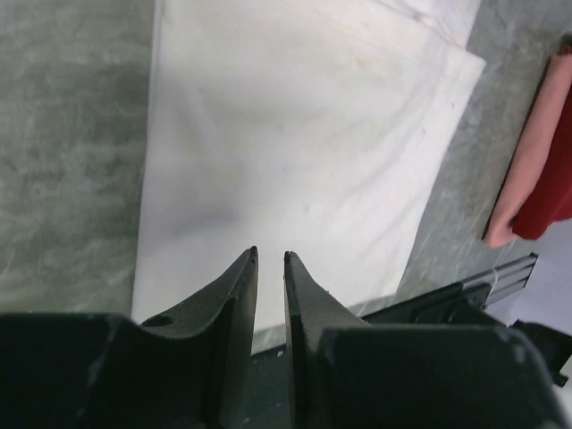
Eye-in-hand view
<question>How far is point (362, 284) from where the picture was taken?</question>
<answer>13.3 inches.</answer>
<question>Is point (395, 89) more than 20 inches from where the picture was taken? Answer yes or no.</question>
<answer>No.</answer>
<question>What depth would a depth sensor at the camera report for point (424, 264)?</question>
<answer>15.7 inches.</answer>
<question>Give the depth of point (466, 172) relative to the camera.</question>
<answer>14.8 inches.</answer>
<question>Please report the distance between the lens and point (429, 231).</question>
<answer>14.8 inches.</answer>
